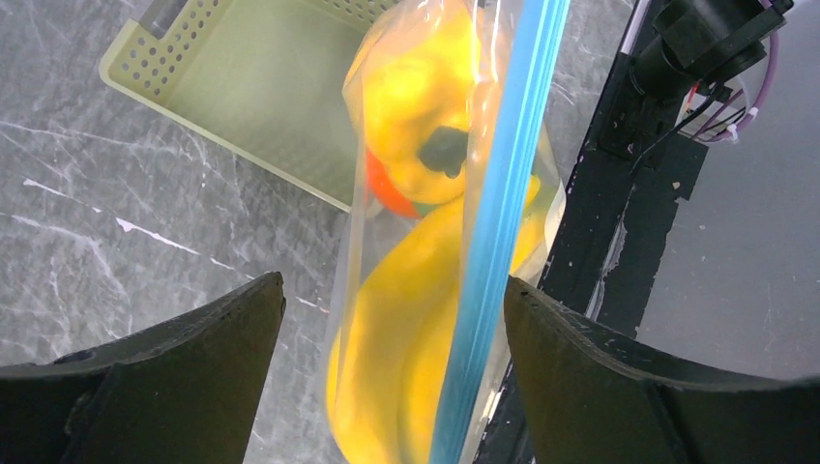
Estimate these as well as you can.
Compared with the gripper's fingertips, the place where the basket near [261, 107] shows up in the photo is higher.
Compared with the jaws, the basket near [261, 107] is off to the left.
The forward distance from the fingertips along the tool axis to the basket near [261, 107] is 31.6 centimeters.
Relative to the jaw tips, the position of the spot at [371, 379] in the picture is lower.
